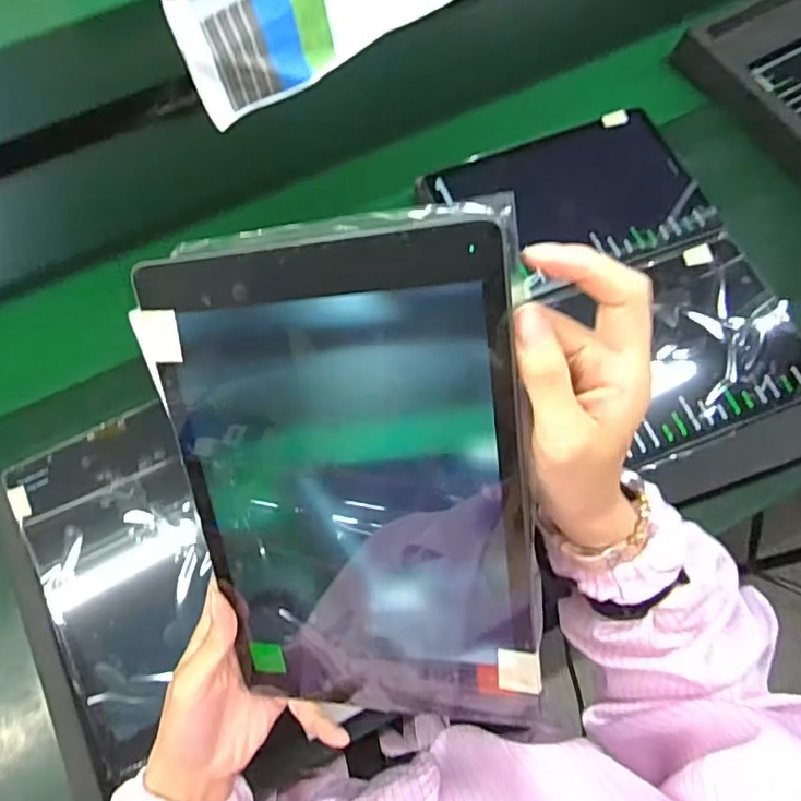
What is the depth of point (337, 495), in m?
0.292
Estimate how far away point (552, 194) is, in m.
0.629
